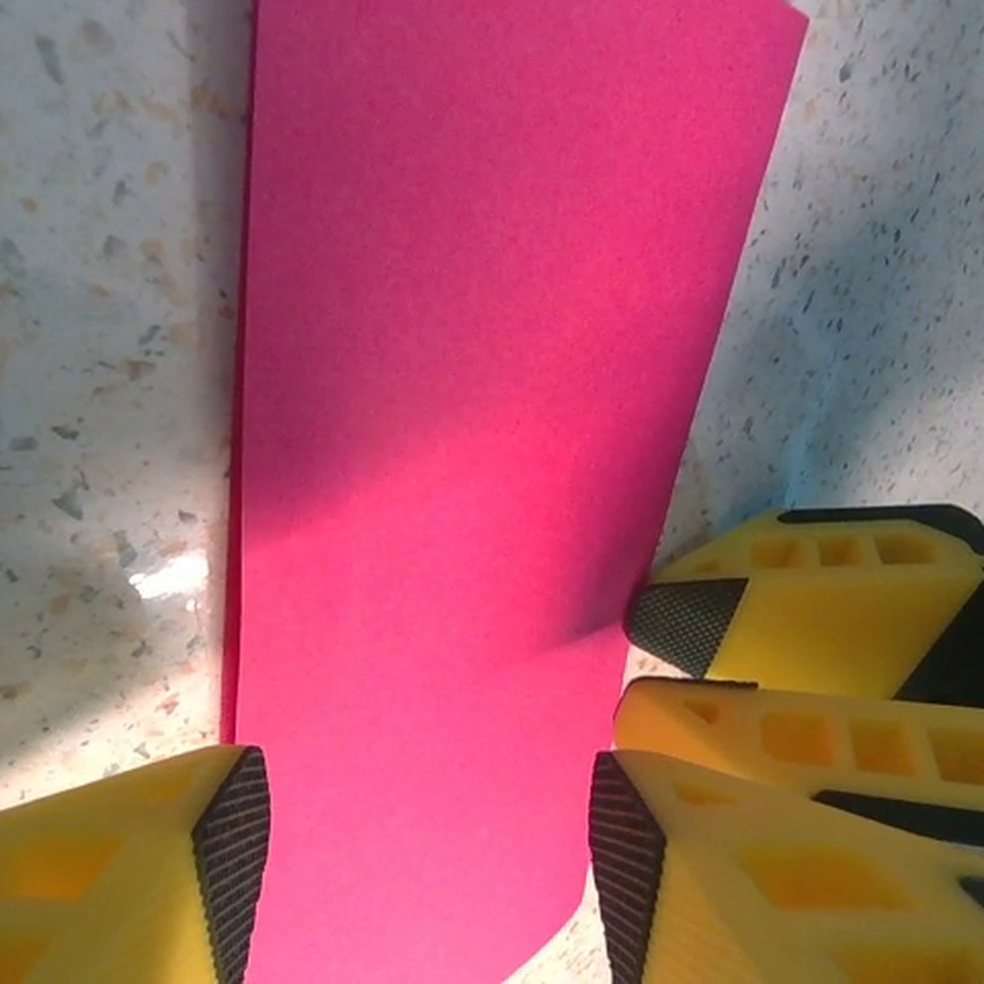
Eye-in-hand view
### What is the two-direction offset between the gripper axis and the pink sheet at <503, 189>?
Right by 0.9 centimetres, up by 6.0 centimetres

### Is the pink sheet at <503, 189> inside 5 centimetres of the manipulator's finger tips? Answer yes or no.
No

